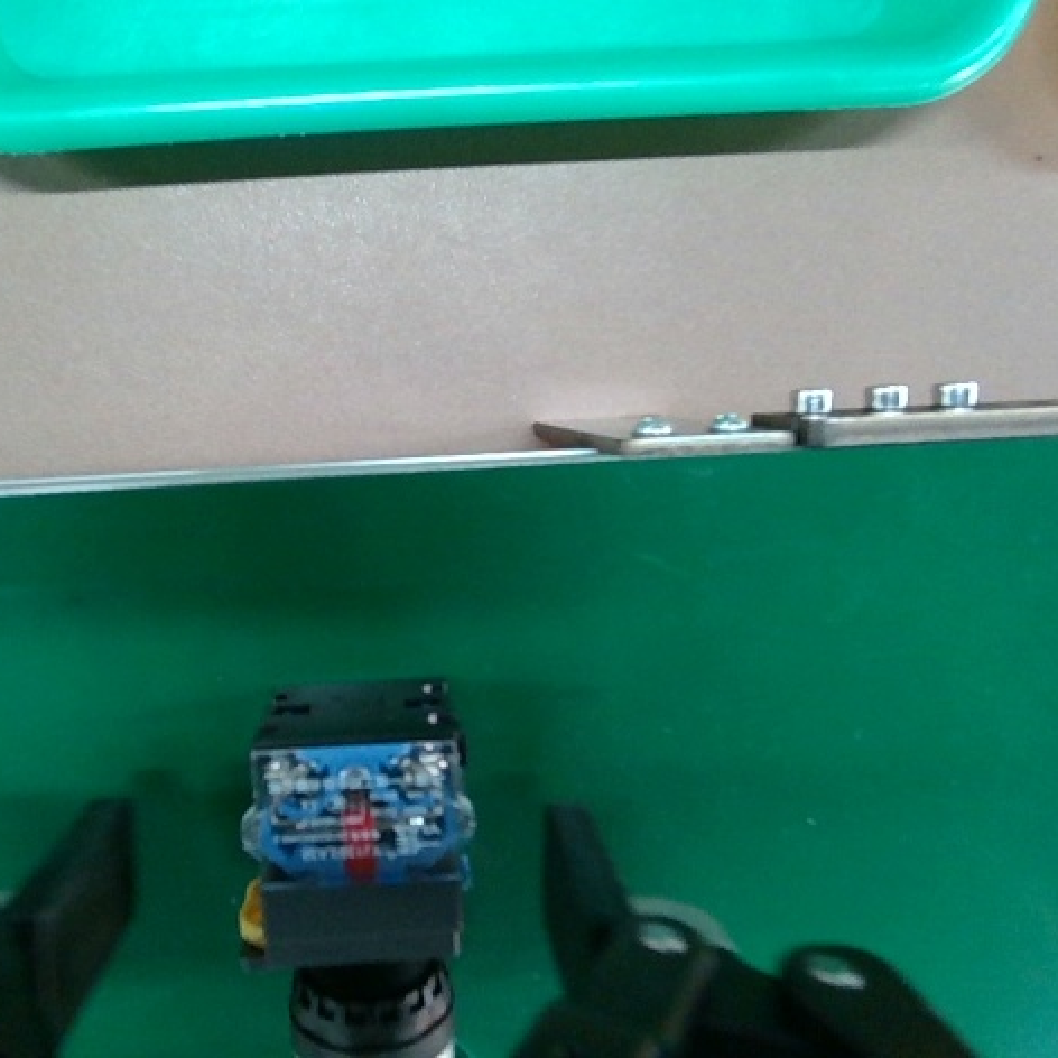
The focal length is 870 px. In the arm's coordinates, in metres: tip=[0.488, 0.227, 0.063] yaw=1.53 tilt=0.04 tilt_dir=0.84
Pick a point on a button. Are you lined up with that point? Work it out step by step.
Button: pixel (353, 843)
Where the gripper would land: (345, 839)
Offset right in the image ≈ 0.002 m
Offset up in the image ≈ 0.019 m
Image right, in the arm's axes = (cos(yaw), sin(yaw)) = (cos(1.53), sin(1.53)) = (0.041, 0.999)
Image up, in the arm's axes = (-sin(yaw), cos(yaw)) = (-0.999, 0.041)
Move = offset right × image right + offset up × image up = 0.002 × (0.041, 0.999) + 0.019 × (-0.999, 0.041) = (-0.019, 0.003) m
Target = tip + move = (0.488, 0.227) + (-0.019, 0.003) = (0.469, 0.230) m
Distance to move = √((-0.019)² + 0.003²) = 0.019 m
Lined up (within 0.02 m)? 0.019 < 0.02, so yes
